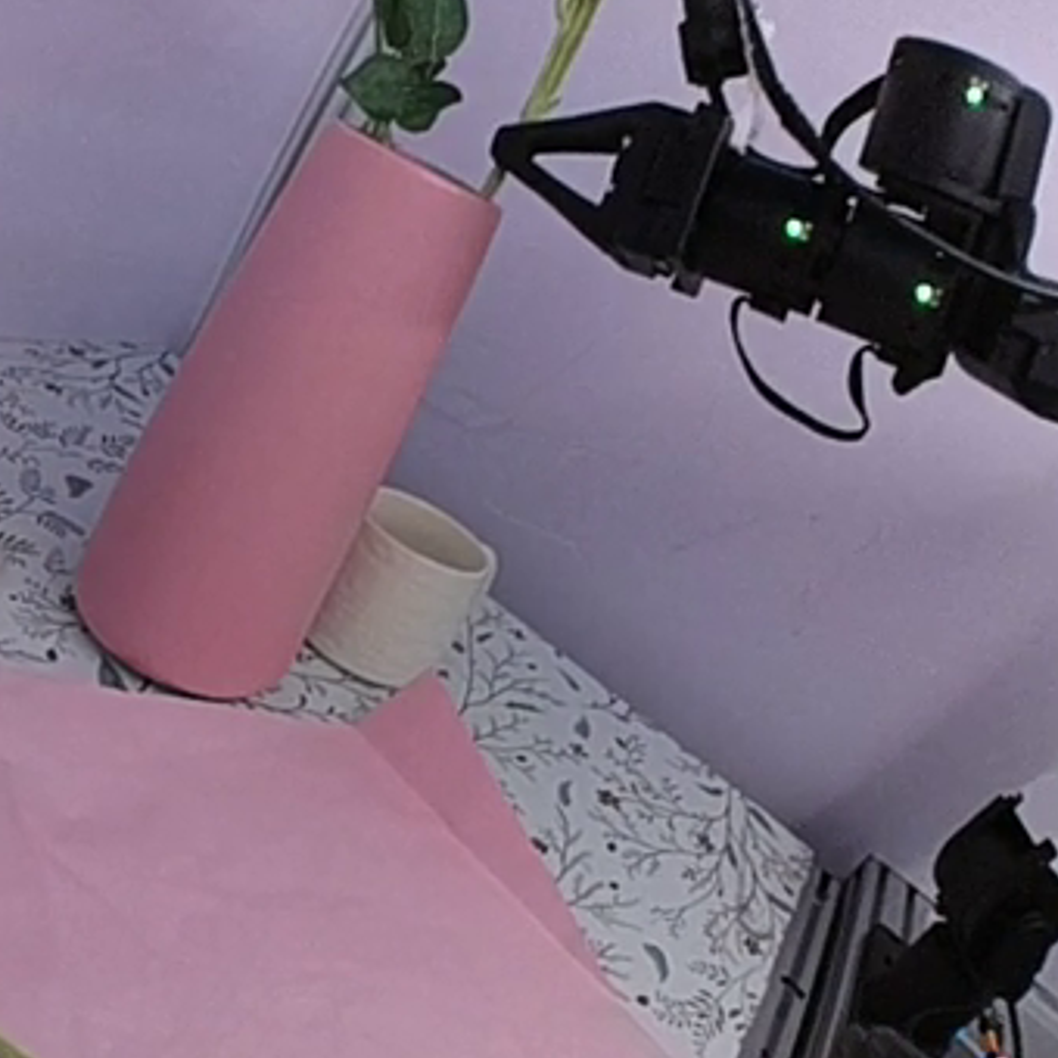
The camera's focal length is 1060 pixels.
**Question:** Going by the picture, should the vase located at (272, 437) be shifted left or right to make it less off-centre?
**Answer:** right

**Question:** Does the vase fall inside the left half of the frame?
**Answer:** yes

